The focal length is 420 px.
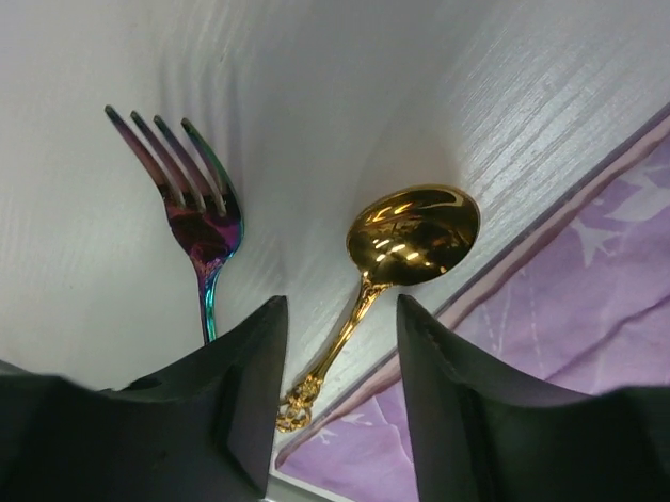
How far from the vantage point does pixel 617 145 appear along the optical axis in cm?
10.7

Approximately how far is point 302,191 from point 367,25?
50 millimetres

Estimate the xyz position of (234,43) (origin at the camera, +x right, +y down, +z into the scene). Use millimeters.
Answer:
(-26, -54, 107)

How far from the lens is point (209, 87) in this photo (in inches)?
4.53

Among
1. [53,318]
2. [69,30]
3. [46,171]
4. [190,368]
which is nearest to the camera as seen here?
[190,368]

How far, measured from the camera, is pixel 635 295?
0.432 feet

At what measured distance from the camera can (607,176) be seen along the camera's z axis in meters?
0.112

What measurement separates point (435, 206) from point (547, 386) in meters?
0.059

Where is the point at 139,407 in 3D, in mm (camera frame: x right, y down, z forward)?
(-21, 17, 45)

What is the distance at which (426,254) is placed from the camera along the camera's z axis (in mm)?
123

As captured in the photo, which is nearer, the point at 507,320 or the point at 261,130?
the point at 261,130

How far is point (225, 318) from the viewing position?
169mm

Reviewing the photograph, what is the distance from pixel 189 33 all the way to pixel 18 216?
0.102 metres

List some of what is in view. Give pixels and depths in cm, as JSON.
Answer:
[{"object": "fork", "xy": [200, 225], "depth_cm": 14.1}, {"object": "spoon", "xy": [410, 237], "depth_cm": 12.1}]

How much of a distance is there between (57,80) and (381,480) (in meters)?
0.227

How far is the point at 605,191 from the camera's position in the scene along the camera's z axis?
4.49 inches

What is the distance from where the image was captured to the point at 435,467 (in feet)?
0.291

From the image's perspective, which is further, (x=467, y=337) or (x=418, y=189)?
(x=467, y=337)
